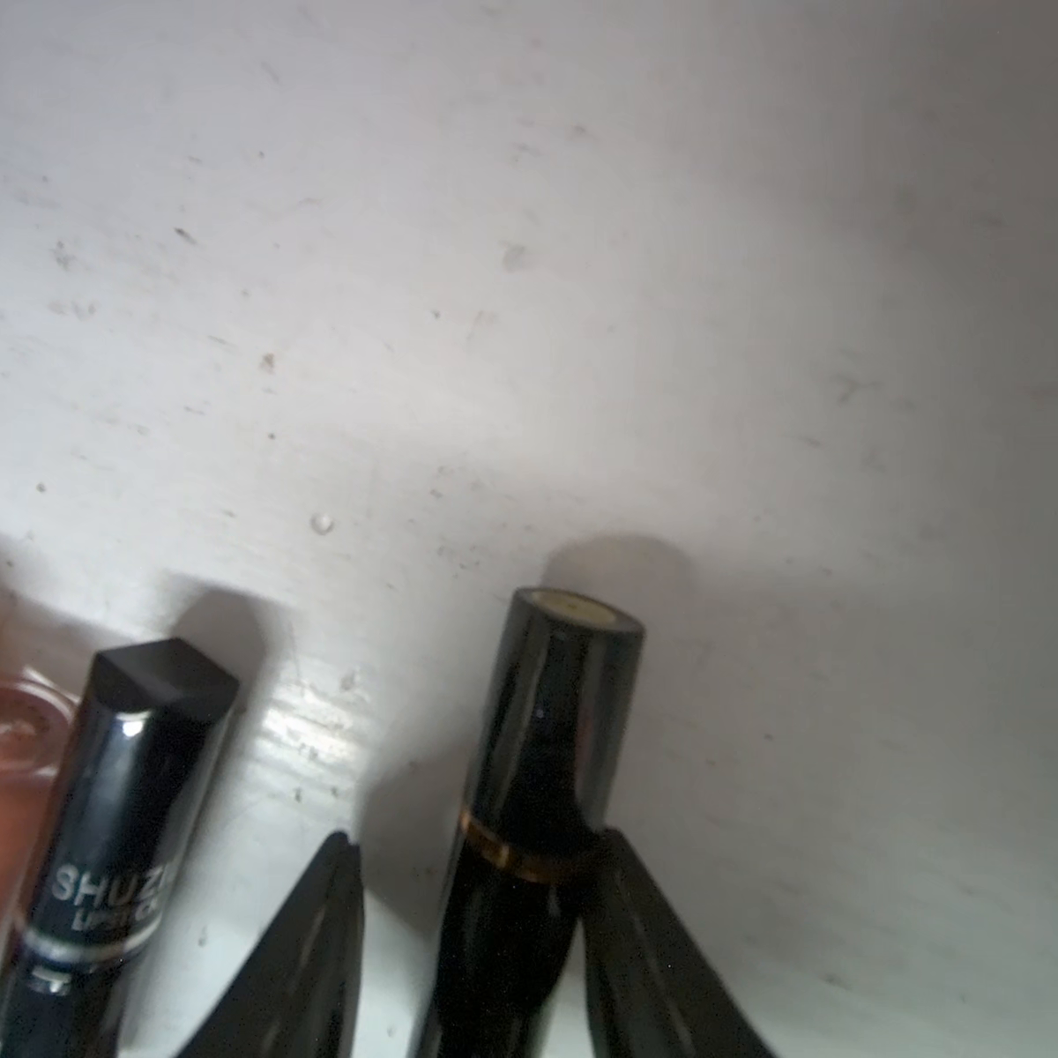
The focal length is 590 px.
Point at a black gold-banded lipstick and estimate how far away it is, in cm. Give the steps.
Pixel: (527, 843)
Opposite edges: (460, 817), (599, 848)
Size in the image = sqrt((599 - 460)^2 + (848 - 817)^2) = 142 px
Physical size: about 1.9 cm
Distance from the camera = focal length * physical size / size in the image = 590 * 1.9 / 142 = 7.9 cm
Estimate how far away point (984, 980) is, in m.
0.10
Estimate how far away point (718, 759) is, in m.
0.09
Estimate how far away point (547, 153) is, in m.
0.09
